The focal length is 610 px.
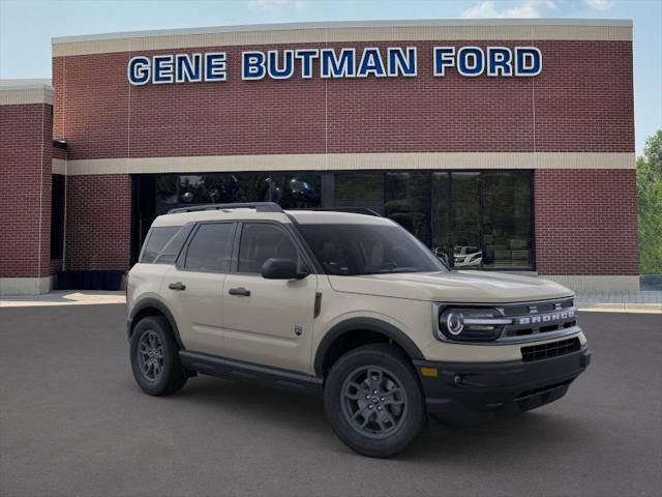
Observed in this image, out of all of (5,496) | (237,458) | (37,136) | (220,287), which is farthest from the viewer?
(37,136)

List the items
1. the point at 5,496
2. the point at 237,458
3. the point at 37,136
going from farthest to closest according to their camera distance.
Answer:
the point at 37,136
the point at 237,458
the point at 5,496

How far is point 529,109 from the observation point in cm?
1880

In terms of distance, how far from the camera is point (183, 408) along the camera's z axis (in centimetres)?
610

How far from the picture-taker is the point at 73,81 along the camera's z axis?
2073cm

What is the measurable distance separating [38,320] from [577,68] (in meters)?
16.5

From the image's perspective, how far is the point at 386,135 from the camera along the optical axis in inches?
747

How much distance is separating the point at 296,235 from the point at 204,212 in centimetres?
159

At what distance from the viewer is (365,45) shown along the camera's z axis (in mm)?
19094

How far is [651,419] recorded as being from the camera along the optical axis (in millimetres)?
5684

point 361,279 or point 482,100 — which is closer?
point 361,279

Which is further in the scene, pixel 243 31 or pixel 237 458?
pixel 243 31

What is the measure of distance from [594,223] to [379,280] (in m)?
15.8

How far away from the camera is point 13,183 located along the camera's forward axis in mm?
18859

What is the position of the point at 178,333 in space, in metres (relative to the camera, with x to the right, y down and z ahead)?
(-1.58, 0.89, 6.37)

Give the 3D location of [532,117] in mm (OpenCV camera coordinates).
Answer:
(6164, -4009, 18797)

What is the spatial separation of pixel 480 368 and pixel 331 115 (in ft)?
51.5

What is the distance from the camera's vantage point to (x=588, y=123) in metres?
18.8

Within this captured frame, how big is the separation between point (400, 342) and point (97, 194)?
18088mm

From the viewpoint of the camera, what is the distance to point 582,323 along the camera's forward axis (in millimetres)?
12477

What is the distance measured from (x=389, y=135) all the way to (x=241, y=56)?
538 centimetres

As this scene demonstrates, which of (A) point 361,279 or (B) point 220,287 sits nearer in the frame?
(A) point 361,279

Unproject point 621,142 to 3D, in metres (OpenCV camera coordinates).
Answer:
(8.90, -3.25, 18.81)
